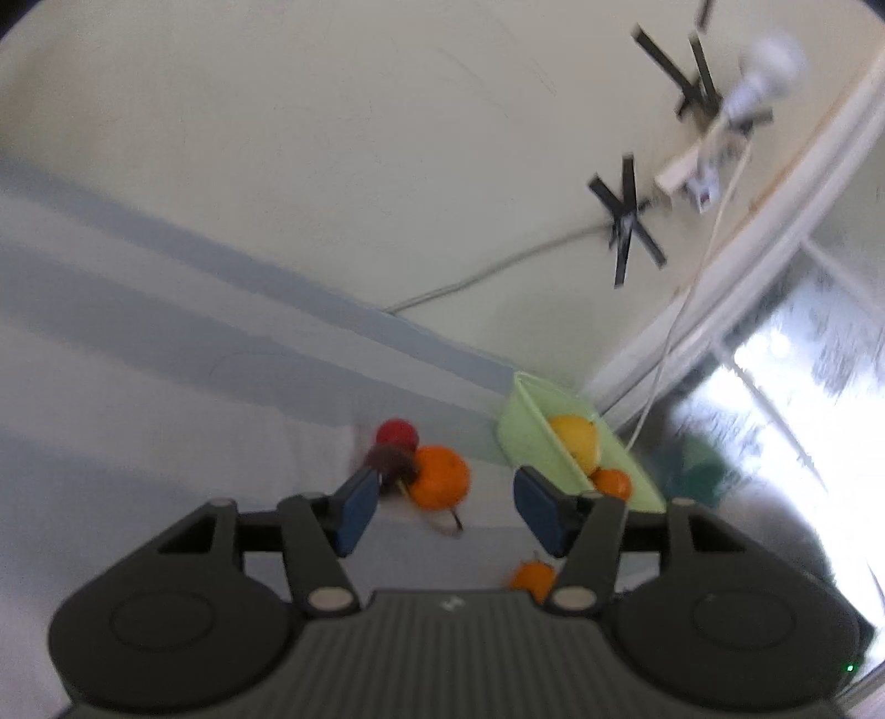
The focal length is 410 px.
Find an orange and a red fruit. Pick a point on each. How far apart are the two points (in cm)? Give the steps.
Orange: pixel (441, 485), depth ≈ 22.0 cm
Red fruit: pixel (397, 433), depth ≈ 23.6 cm
Difference across the image ≈ 3.7 cm
Depth difference = 23.6 - 22.0 = 1.6 cm
Distance = √(difference across the image² + depth difference²) = √(3.7² + 1.6²) = 4.0 cm
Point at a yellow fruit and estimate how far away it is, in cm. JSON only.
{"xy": [576, 433], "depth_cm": 34.6}
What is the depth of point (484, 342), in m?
0.528
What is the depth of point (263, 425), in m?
0.194
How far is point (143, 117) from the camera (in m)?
0.190
